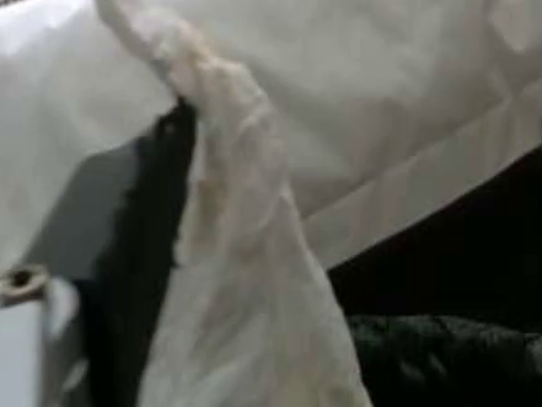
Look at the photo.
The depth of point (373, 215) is 49cm.
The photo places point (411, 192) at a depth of 49cm.
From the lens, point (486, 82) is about 49cm away.
